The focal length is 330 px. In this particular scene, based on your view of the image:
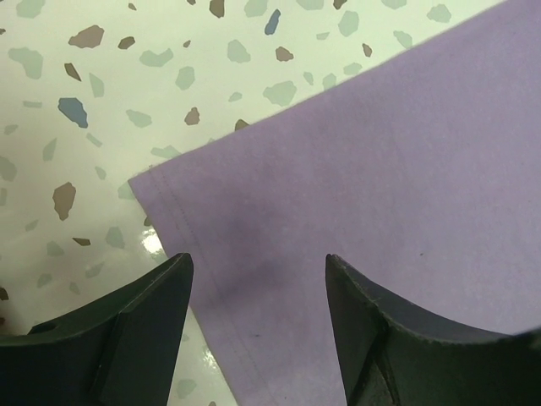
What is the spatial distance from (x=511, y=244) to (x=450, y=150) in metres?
0.075

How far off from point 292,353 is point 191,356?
63 millimetres

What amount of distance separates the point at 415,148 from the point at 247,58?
118 millimetres

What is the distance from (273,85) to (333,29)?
2.00 inches

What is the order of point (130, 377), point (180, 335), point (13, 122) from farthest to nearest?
point (13, 122) > point (180, 335) > point (130, 377)

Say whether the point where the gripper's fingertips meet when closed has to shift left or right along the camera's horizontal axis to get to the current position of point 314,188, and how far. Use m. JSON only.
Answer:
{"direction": "right", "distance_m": 0.032}

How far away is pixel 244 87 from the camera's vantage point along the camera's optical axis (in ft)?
0.653

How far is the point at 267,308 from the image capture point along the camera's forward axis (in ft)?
0.677

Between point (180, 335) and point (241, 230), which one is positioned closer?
point (180, 335)

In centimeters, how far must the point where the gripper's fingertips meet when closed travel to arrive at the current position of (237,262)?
5.9

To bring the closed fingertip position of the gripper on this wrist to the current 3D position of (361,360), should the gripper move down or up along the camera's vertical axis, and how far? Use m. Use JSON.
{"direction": "down", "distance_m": 0.018}

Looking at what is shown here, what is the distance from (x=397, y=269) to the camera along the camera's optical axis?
0.688ft

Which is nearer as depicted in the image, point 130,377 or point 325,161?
point 130,377

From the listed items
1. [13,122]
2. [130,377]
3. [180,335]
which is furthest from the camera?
[13,122]

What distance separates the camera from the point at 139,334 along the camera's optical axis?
8.8cm

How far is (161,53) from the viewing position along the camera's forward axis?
0.195 metres

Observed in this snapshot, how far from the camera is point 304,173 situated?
20.3 cm

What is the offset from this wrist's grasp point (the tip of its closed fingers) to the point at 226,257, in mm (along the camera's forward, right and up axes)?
(55, -23, -8)

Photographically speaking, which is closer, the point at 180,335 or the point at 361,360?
the point at 361,360

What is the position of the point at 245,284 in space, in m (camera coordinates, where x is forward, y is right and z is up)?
(0.205, -0.019, -0.049)

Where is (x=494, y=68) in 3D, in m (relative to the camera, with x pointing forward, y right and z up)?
(0.206, 0.138, 0.087)

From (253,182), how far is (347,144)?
0.205ft

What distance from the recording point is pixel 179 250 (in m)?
0.202

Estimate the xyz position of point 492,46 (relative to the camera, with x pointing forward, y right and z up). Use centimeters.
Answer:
(20.5, 13.6, 10.0)

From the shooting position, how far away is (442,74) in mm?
205

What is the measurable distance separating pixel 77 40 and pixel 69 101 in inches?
1.43

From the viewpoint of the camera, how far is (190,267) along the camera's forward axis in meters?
0.147
